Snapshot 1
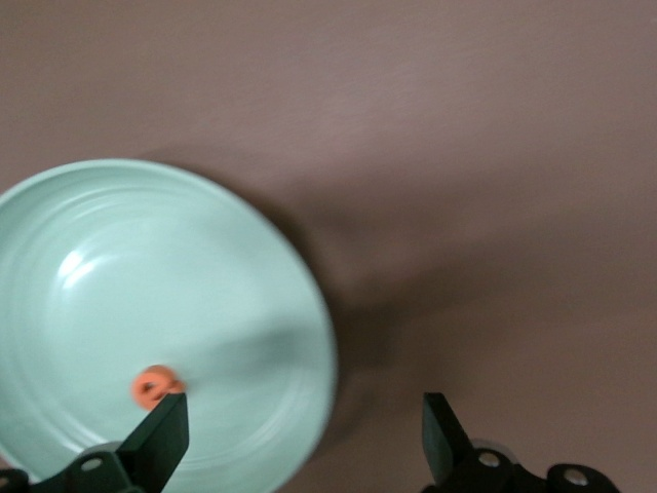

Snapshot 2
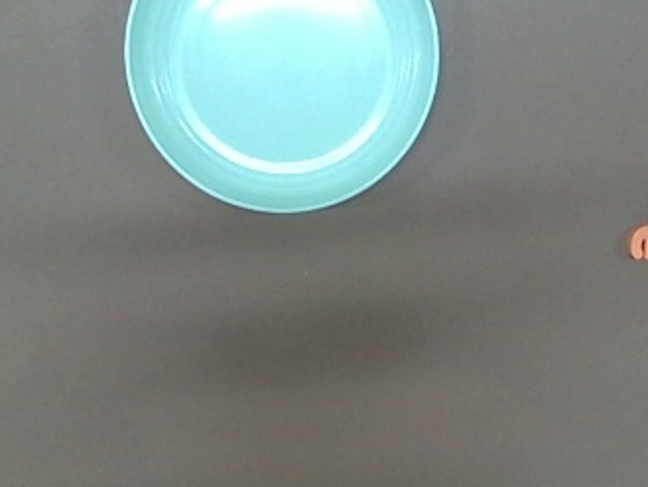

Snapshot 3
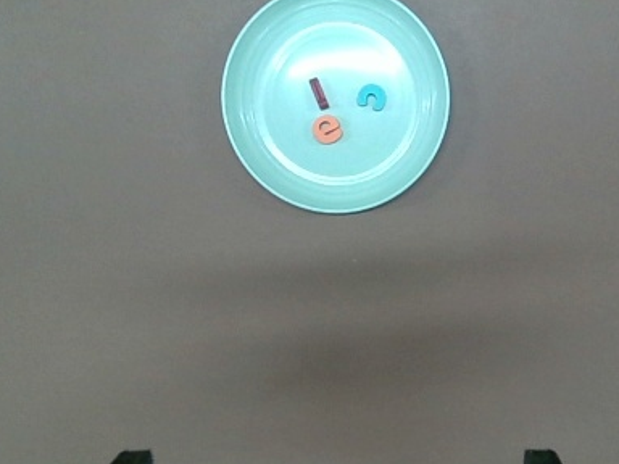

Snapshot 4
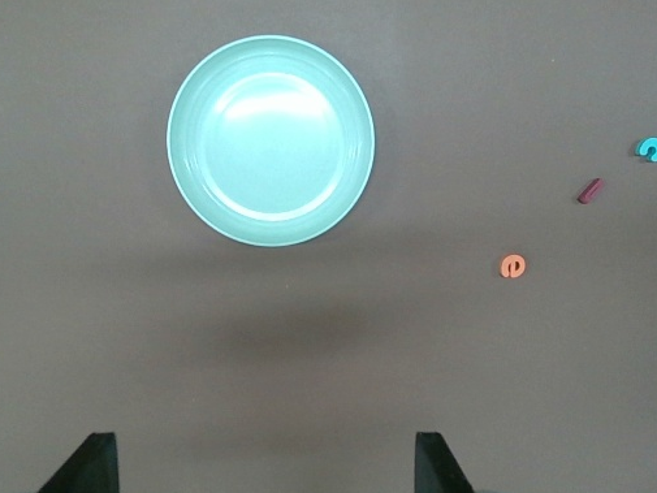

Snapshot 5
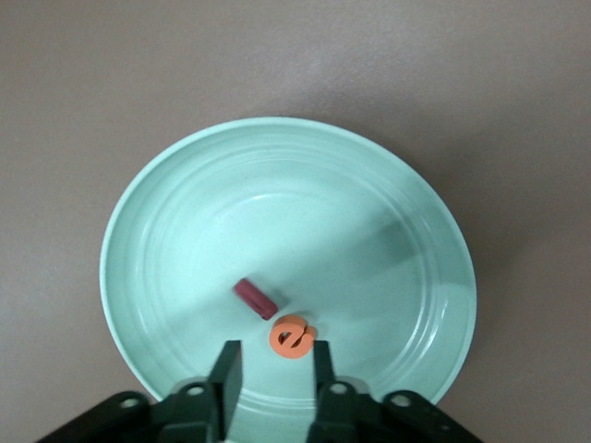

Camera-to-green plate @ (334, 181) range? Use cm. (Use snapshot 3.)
Roughly 56.9 centimetres.
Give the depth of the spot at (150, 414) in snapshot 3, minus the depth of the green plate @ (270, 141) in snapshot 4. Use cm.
13.9 centimetres.
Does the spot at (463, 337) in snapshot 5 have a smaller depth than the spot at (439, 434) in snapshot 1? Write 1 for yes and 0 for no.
0
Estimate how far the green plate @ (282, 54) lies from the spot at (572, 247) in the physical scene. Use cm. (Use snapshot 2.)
Roughly 24.0 centimetres.
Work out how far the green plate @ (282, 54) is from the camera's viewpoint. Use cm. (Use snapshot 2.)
Roughly 49.5 centimetres.
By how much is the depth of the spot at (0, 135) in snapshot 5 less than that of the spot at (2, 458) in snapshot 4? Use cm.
34.4 centimetres.
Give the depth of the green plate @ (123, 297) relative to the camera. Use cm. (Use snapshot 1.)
Roughly 21.2 centimetres.
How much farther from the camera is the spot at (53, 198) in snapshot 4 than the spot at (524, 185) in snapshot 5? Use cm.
31.8 centimetres.
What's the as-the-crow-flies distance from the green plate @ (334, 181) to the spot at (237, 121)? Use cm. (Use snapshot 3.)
Roughly 10.0 centimetres.
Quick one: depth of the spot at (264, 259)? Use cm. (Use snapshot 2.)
Roughly 53.2 centimetres.
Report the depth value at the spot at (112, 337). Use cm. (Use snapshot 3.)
Roughly 62.5 centimetres.
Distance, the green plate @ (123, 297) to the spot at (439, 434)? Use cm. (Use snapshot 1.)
Roughly 17.3 centimetres.
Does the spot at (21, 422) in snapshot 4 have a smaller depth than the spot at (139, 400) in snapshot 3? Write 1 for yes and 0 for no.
1
